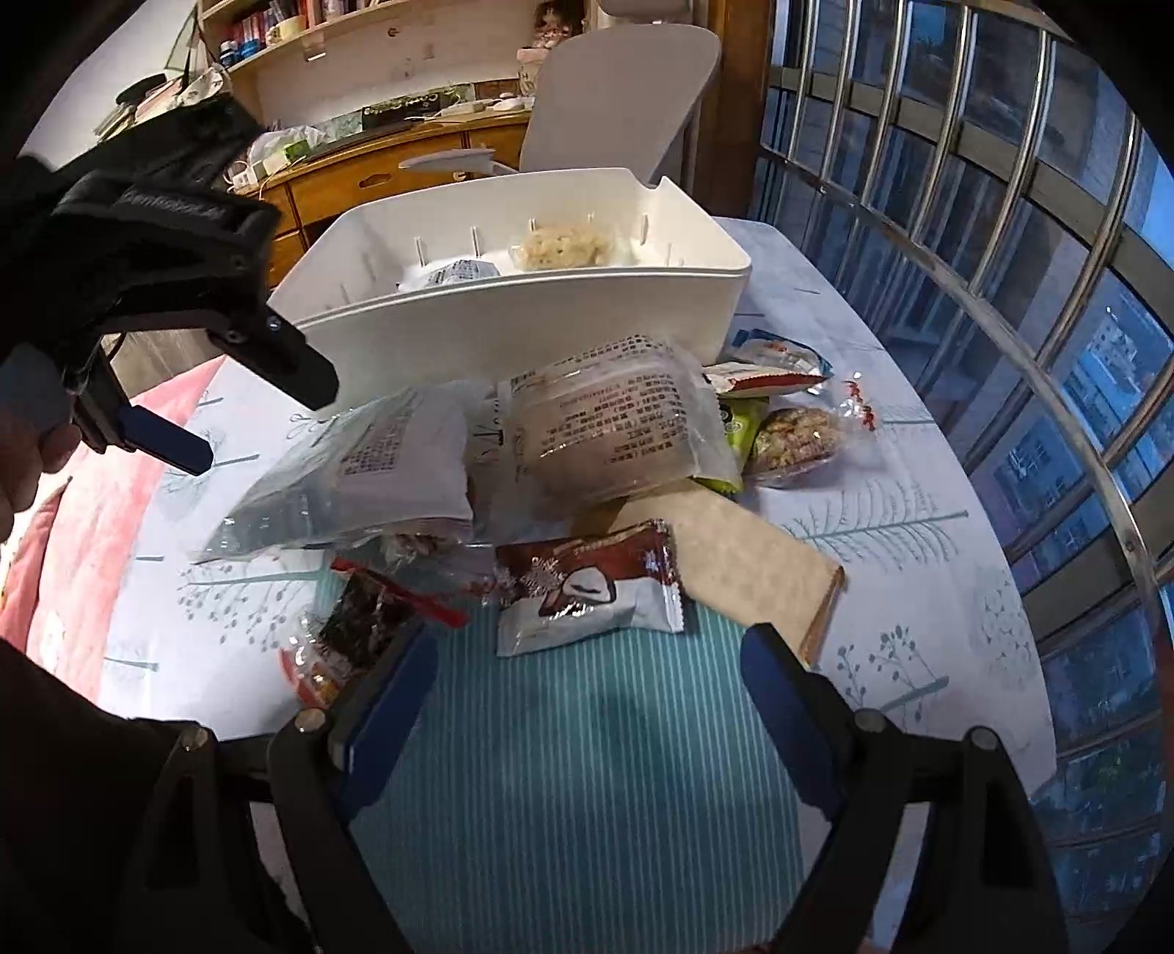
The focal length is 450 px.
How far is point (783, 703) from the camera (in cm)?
8.6
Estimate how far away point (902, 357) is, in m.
1.256
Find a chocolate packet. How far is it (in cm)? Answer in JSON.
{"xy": [564, 591], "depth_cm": 19.0}
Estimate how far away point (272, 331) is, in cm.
9.9
